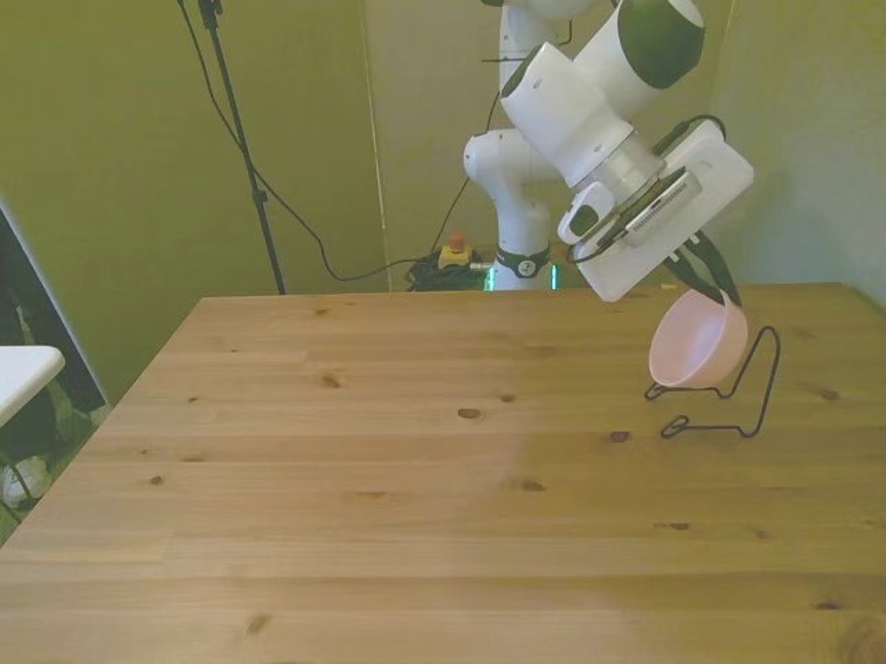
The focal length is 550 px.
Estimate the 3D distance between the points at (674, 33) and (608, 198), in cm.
16.2
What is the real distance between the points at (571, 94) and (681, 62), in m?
0.115
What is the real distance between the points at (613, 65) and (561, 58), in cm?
6.1
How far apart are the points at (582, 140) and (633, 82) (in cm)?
8.9
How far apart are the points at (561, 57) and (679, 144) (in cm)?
15.1
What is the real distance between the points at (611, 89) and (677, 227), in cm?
16.1
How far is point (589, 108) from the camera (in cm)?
53.5
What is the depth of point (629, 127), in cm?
55.0
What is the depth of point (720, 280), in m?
0.590
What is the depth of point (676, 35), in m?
0.523
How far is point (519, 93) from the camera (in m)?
0.545
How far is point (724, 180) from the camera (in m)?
0.557
